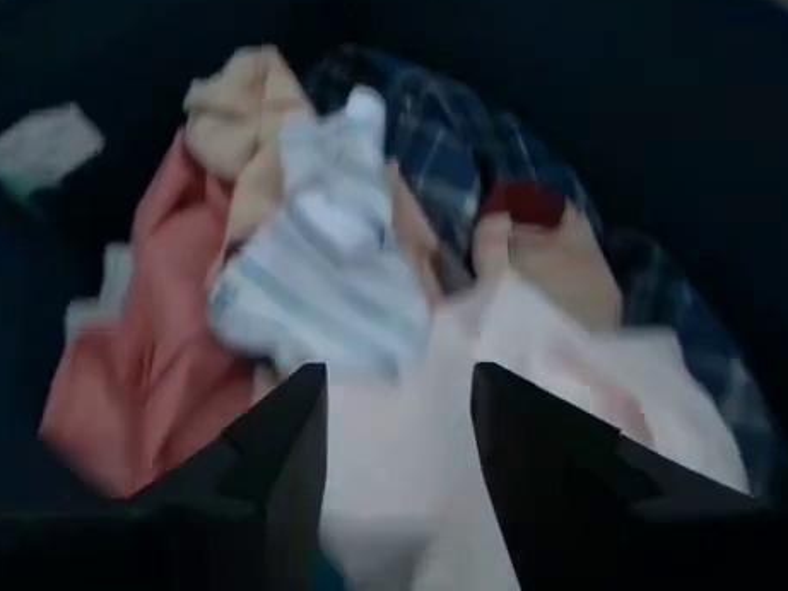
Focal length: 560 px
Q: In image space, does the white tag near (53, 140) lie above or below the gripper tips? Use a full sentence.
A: In the photo, the white tag near (53, 140) is above the gripper tips.
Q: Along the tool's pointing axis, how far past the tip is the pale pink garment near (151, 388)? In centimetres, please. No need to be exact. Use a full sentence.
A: Moving straight along its axis, the tool tip reaches the level of the pale pink garment near (151, 388) after 10 cm.
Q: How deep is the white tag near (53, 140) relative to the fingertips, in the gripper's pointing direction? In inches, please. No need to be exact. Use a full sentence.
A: Moving straight along its axis, the tool tip reaches the level of the white tag near (53, 140) after 7 in.
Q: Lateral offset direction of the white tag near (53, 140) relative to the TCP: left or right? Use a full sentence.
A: To reach the white tag near (53, 140), the hand has to go left.
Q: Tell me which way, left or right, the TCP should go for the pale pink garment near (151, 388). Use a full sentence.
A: To bring the tool in line with the pale pink garment near (151, 388), nudge it left.
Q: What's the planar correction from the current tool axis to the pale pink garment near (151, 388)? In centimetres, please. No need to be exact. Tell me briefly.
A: You'd move 9 cm left and 6 cm down.
